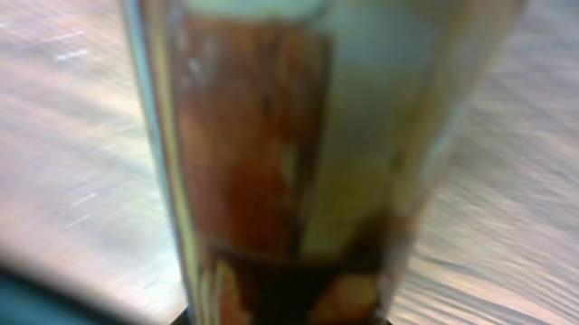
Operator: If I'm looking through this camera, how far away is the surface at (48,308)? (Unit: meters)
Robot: 0.231 meters
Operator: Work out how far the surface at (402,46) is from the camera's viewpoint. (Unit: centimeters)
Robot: 7.4 centimeters
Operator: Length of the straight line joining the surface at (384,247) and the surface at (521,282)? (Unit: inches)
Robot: 2.0 inches
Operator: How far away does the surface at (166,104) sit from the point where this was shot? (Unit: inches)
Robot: 4.1 inches
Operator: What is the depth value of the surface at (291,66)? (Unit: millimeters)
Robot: 81 millimeters
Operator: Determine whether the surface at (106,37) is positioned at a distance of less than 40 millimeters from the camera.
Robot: No
